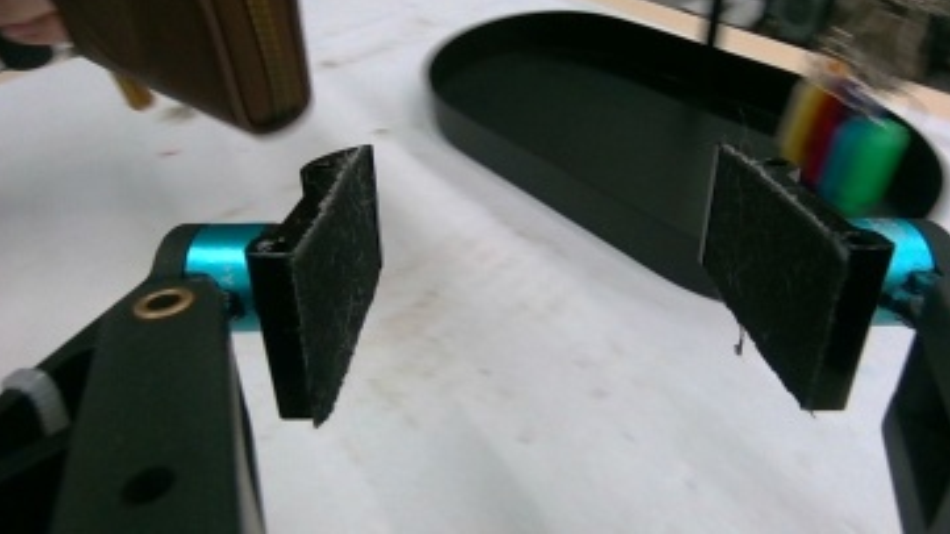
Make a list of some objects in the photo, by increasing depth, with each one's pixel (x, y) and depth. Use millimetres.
colorful marker bundle: [843, 145]; 244 mm
black oval tray: [617, 124]; 349 mm

